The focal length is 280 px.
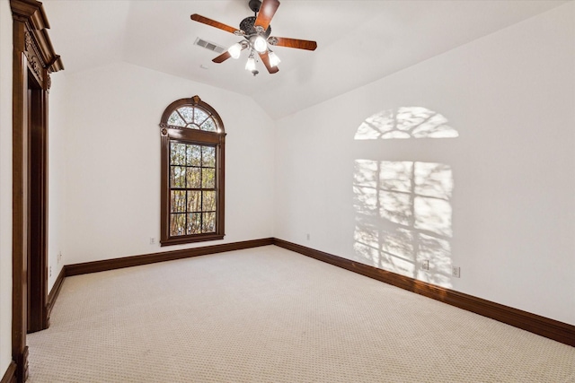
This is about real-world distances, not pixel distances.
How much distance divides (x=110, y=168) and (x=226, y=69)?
2280 millimetres

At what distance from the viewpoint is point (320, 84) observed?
4.39 meters

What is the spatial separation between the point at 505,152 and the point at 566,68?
2.54ft

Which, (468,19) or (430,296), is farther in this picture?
(430,296)

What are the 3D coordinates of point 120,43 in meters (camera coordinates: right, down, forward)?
(-2.06, -1.84, 3.50)

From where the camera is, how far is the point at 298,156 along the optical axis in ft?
17.4

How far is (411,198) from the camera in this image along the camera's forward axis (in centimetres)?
343

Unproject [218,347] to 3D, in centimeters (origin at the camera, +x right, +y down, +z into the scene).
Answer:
(-53, 120, 217)

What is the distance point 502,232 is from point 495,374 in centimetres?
135

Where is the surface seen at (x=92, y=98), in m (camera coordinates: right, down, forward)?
(-2.73, -1.31, 3.96)

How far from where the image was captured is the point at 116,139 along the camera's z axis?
417 centimetres

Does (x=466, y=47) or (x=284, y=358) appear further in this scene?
(x=466, y=47)

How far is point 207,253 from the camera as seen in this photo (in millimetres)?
5027

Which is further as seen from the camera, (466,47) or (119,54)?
(119,54)

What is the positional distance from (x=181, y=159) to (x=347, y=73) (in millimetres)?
3006

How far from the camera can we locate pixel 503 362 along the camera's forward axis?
202 centimetres

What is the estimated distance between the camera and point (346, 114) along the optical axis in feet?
14.3

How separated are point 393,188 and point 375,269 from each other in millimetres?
1133

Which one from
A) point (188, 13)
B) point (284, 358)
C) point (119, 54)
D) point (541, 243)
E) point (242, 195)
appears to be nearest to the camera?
point (284, 358)

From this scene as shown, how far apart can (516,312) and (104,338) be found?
357 cm

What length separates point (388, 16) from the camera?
113 inches

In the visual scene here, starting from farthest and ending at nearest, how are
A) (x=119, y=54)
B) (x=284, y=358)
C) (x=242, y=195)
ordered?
1. (x=242, y=195)
2. (x=119, y=54)
3. (x=284, y=358)

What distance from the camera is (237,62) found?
4.16 metres
